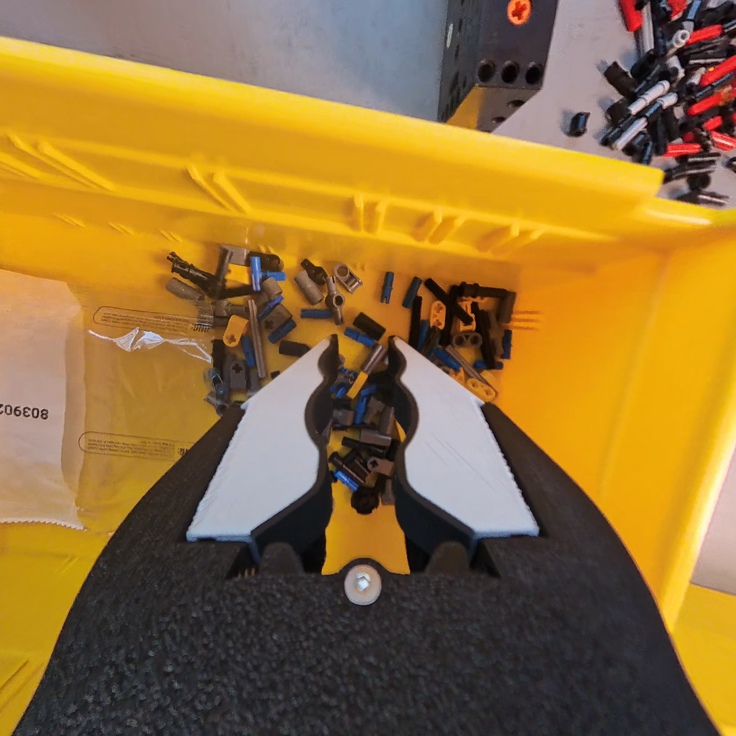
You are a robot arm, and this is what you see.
The image puts point (444, 470) at a depth of 0.075 metres.
Of the two, point (388, 266) and point (697, 420), the farther is point (388, 266).
The depth of point (341, 9) is 0.155 metres.
In this image, the depth of point (525, 138) is roughly 0.166 metres.
A string stretched from point (10, 552) to point (697, 420) would measure 0.315 metres.
The camera sees point (10, 552) at a depth of 0.180 metres.
Point (147, 90) appears at a camera distance of 0.066 metres.
